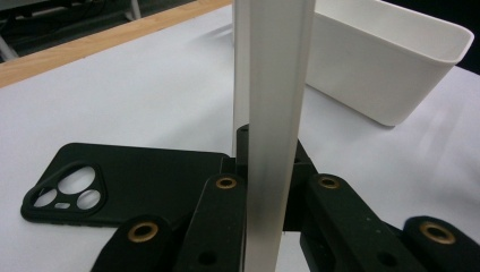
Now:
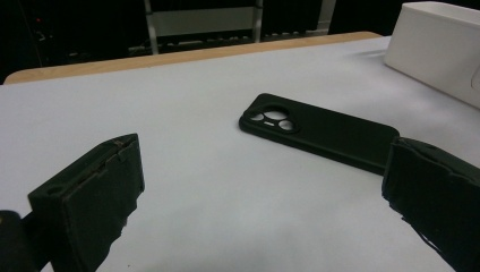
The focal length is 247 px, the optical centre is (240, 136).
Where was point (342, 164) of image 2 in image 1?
hidden
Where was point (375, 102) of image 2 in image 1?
[216, 111]
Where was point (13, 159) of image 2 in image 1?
out of view
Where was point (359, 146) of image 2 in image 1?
[180, 203]
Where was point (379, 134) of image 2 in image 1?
[208, 171]
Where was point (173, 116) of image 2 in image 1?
out of view
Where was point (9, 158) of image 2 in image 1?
out of view
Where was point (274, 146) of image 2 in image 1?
[75, 234]
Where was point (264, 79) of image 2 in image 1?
[79, 110]
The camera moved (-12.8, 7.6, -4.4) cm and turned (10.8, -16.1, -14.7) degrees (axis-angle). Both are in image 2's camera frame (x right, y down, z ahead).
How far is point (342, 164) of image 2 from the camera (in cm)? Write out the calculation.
Match in image 1: hidden, so can't triangulate
Depth ≈ 23.4 cm
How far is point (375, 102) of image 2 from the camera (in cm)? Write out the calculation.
Match in image 1: (216, 111)
Lens distortion: small
With the camera's turn undone = (216, 111) rotated by (-10.8, 16.1, 14.7) degrees = (287, 161)
Disparity in x = 287 − 375 = -88 px
Pixels from centre = 287 − 240 = 47 px
Depth = (focal length × move right − pixels from centre × move ahead) / disparity = (247 × (-12.8) − 47 × (-4.4)) / (-88) = (-3161.6 − (-206.8)) / (-88) = -2954.8 / (-88) = 33.6 cm
